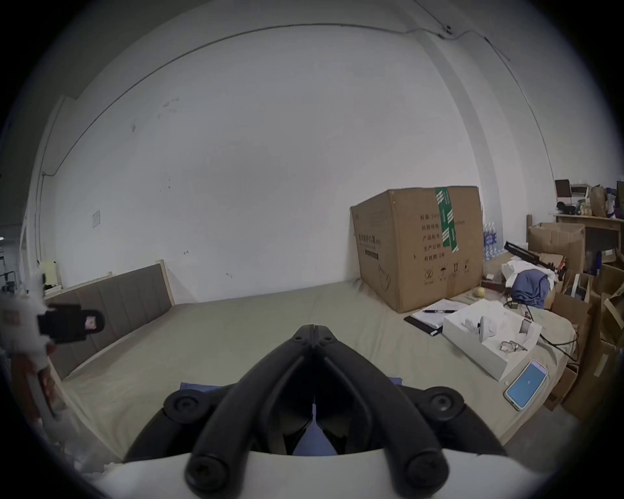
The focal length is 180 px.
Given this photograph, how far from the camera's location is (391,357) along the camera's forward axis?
0.443 metres

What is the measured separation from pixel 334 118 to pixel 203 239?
1306 millimetres

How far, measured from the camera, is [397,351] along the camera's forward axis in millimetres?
462

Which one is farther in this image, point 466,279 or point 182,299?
point 182,299

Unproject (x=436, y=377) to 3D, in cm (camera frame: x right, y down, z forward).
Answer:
(30.5, 31.2, 31.4)

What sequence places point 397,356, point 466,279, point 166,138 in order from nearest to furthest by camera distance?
1. point 397,356
2. point 466,279
3. point 166,138

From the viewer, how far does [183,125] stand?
1079mm

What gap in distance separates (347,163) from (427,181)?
0.668 metres

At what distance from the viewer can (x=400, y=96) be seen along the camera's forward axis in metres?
1.108

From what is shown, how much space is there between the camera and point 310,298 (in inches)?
40.41

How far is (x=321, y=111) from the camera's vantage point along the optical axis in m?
1.129

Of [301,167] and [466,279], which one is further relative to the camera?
[301,167]

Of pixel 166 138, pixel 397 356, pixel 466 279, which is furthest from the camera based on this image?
pixel 166 138

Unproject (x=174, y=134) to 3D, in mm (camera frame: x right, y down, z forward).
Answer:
(-1171, -986, 1081)

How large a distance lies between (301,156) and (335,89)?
2.243ft

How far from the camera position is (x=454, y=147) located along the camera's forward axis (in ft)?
3.850

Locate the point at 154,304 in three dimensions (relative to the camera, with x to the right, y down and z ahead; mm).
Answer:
(-1125, 390, 968)

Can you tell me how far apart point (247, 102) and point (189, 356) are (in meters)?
1.667

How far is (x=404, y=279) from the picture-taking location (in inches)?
26.17

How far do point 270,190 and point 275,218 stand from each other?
0.658ft

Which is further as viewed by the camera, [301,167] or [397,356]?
[301,167]

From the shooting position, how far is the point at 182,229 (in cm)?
118.3

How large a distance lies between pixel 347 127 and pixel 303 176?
1.699 ft
